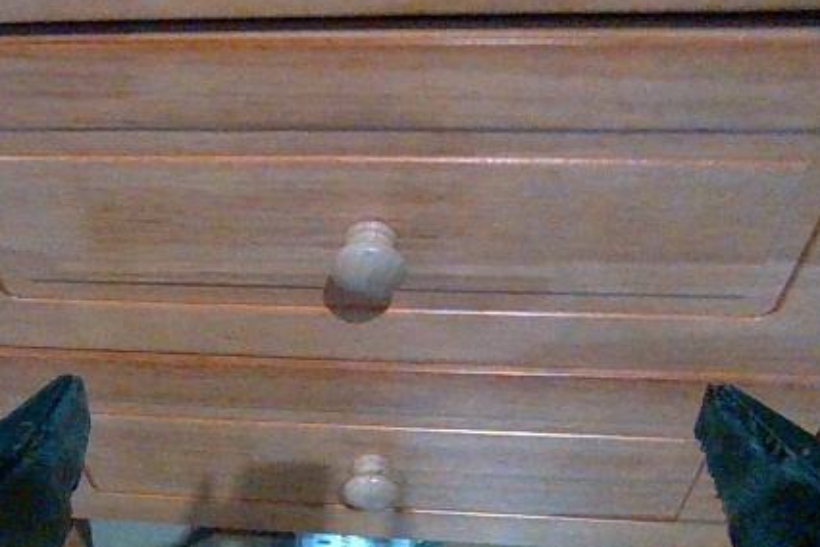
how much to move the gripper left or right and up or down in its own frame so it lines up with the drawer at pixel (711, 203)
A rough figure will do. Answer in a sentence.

You'd move 12 centimetres to the right and 4 centimetres down.

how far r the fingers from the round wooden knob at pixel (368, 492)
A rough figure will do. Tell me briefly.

28 centimetres from the fingertips.

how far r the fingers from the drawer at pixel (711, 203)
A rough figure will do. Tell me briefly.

20 centimetres from the fingertips.

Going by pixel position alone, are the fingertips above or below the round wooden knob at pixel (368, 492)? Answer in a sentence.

In the 2D image, the fingertips are above the round wooden knob at pixel (368, 492).

